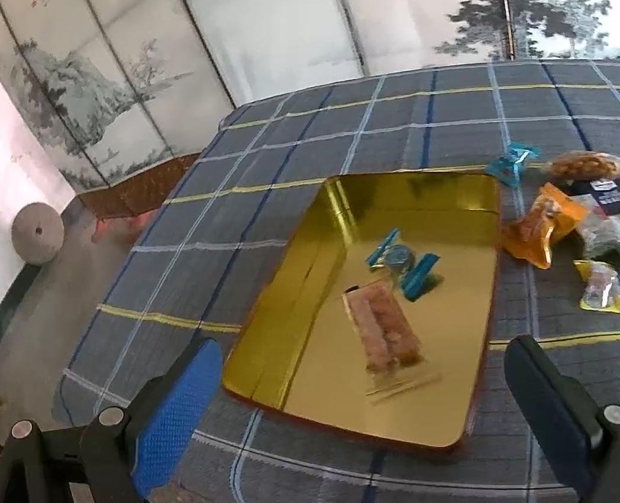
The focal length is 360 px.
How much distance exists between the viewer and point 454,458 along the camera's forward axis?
0.200m

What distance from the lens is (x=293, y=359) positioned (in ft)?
0.991

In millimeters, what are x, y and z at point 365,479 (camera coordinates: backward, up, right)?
(-213, -157, 32)

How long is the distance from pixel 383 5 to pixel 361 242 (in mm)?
942

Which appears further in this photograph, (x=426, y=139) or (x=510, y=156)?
(x=426, y=139)

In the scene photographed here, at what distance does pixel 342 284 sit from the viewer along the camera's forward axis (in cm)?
33.9

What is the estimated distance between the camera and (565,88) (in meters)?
0.427

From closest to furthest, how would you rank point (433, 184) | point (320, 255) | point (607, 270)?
point (607, 270), point (433, 184), point (320, 255)

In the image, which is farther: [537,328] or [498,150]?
[498,150]

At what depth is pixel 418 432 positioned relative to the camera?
0.733ft

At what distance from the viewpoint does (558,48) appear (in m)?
0.802

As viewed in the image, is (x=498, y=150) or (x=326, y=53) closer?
(x=498, y=150)

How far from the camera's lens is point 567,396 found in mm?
66

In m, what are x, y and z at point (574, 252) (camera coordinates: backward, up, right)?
(-0.257, -0.003, 0.229)

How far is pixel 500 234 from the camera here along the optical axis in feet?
0.927

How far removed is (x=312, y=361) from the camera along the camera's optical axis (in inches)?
11.58

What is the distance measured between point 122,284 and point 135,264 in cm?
3.7

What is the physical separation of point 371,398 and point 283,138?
1.534 ft

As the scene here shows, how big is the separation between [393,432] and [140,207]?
2.028 metres

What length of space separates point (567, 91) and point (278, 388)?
0.572m

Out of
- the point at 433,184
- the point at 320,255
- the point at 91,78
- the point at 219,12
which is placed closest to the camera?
the point at 433,184

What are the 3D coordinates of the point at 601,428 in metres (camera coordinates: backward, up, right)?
(-0.054, -0.041, 0.062)

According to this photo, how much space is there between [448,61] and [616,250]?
3.216 feet
